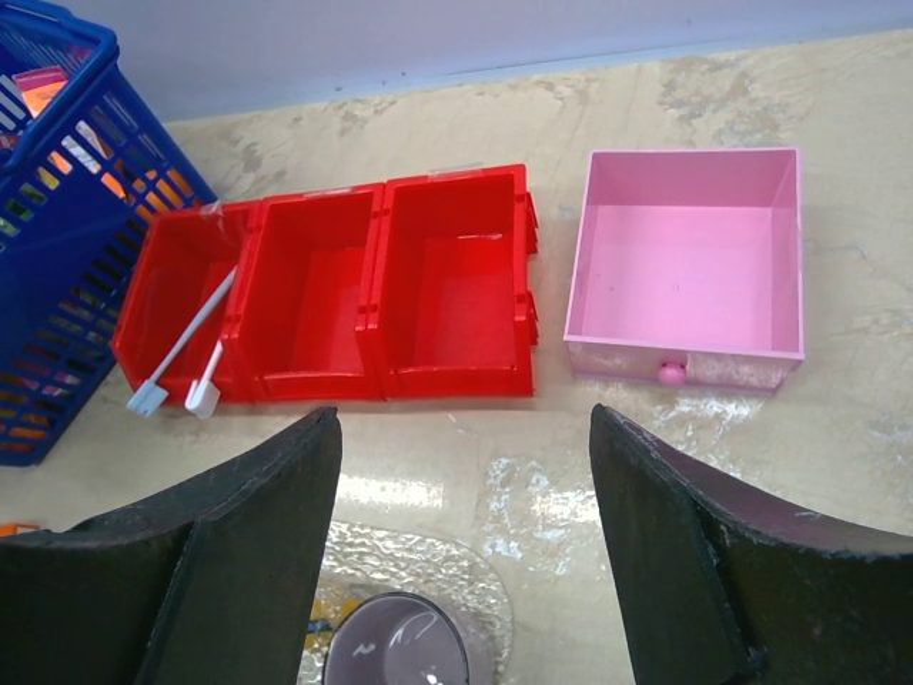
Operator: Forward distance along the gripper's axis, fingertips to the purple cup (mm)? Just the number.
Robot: 9
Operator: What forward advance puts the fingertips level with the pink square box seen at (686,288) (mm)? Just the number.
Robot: 247
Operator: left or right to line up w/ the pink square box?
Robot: right
